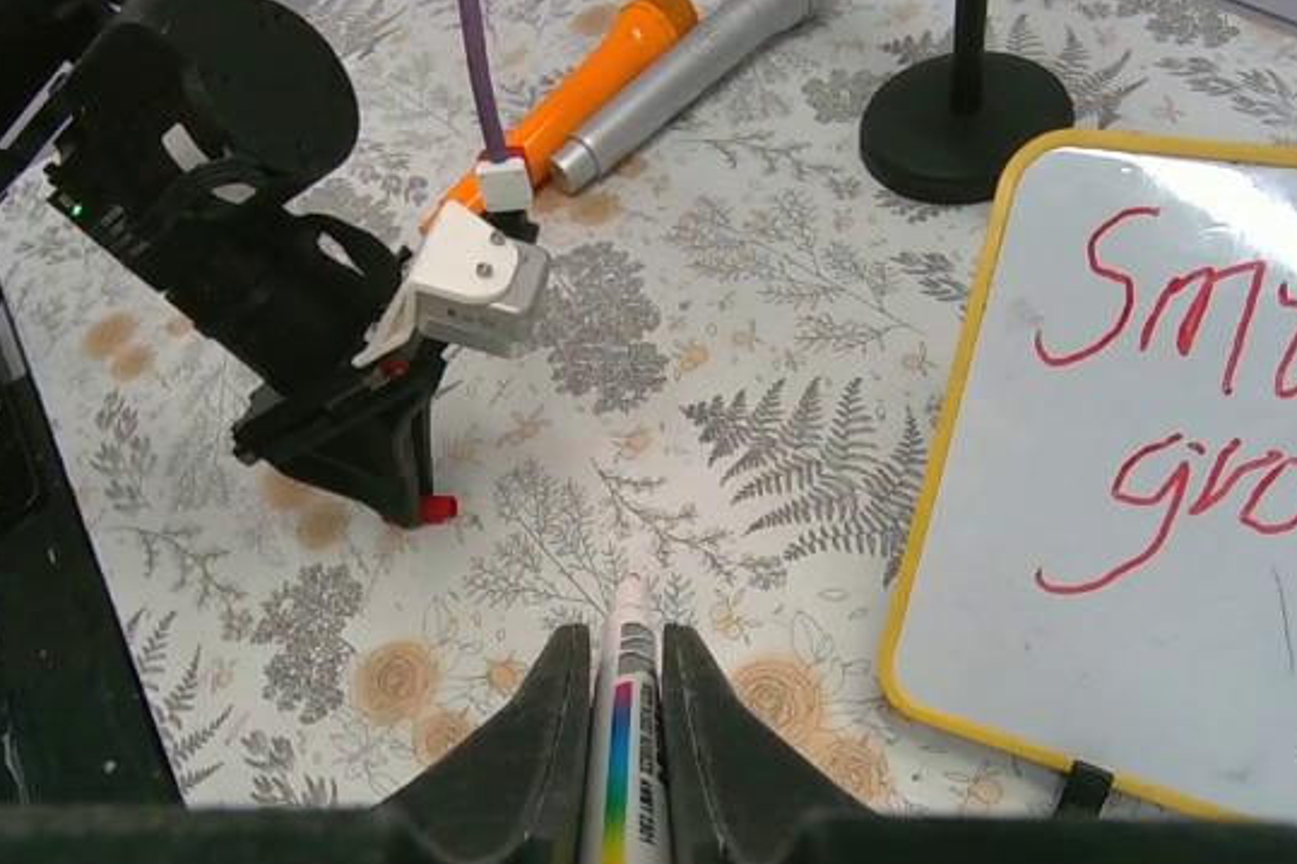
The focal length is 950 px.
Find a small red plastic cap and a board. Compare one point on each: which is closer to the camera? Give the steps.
Small red plastic cap: pixel (439, 509), depth ≈ 47.2 cm
Board: pixel (1156, 576), depth ≈ 31.2 cm
Compare the depths: 31.2 < 47.2
Closer to the camera: board
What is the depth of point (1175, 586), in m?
0.31
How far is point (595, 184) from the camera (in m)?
0.58
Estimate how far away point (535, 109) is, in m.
0.64
